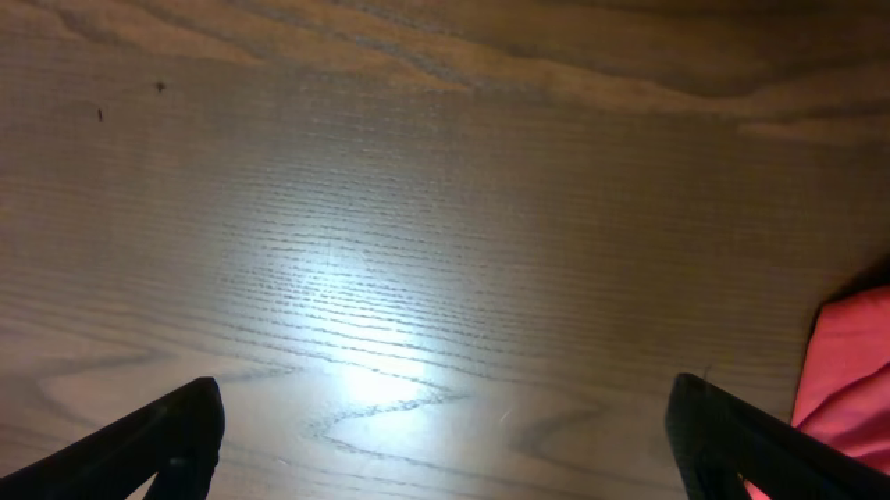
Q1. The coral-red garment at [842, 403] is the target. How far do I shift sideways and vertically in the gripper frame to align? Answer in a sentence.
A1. You'd move 24.2 centimeters right and 12.7 centimeters down.

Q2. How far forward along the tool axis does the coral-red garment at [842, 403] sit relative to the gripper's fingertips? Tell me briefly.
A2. About 13.8 centimeters, forward only.

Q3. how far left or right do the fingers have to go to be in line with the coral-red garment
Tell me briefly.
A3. Close to 24.2 centimeters right.

